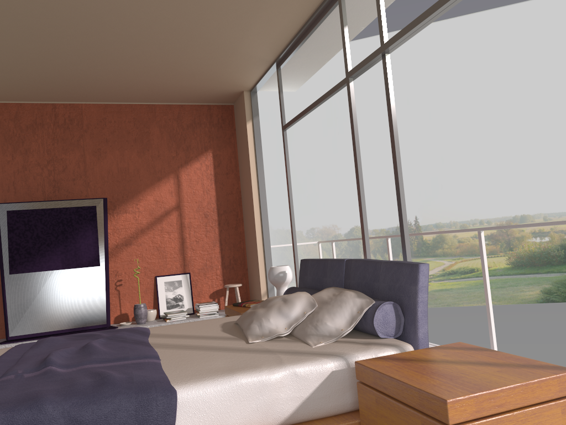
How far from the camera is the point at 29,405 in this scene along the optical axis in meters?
1.80

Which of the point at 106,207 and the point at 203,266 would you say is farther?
the point at 203,266

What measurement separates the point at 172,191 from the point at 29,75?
2185mm

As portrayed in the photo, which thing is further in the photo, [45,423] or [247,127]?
[247,127]

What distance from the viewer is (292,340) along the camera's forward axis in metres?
2.68

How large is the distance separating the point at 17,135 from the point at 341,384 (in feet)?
18.2

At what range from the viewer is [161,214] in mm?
6582

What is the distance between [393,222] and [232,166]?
16.6m

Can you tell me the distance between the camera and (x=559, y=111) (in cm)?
2023

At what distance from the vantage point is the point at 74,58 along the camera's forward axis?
16.4 ft

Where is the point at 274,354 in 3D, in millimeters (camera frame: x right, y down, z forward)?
(-42, 689, 2381)

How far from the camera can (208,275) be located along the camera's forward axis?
671 cm

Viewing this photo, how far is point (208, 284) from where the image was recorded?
6.71 m

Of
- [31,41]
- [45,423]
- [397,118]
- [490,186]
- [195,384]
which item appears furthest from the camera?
[397,118]

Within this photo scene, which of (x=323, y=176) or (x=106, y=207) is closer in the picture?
(x=106, y=207)

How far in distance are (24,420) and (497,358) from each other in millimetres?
1810

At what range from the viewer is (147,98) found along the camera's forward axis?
645 centimetres

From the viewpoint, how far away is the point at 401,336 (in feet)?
8.51

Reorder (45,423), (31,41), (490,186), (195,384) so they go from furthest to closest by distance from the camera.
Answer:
(490,186)
(31,41)
(195,384)
(45,423)

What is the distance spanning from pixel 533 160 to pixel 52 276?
2005 cm

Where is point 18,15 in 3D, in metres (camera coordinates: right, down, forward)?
(-2.17, -1.62, 4.03)

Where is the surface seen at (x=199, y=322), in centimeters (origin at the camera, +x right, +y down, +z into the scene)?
(-62, 82, 366)

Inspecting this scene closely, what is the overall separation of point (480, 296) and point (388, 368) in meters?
21.0
